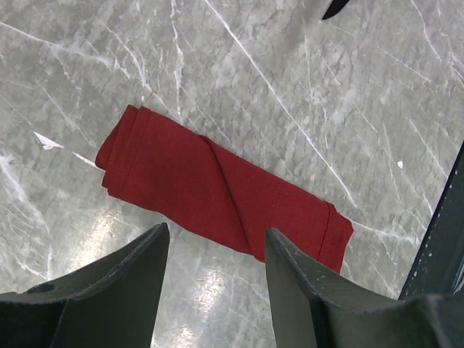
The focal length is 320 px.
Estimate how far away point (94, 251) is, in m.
0.29
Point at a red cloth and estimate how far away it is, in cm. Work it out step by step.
Pixel: (163, 168)
Endpoints: (104, 141), (344, 248)
Size in pixels = sqrt((344 - 104)^2 + (248 - 141)^2) = 263 px
Actual size ≈ 26.0 cm
Distance = focal length * actual size / size in pixels = 320 * 26.0 / 263 = 31.6 cm
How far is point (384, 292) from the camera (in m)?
0.37
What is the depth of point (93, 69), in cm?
29.7
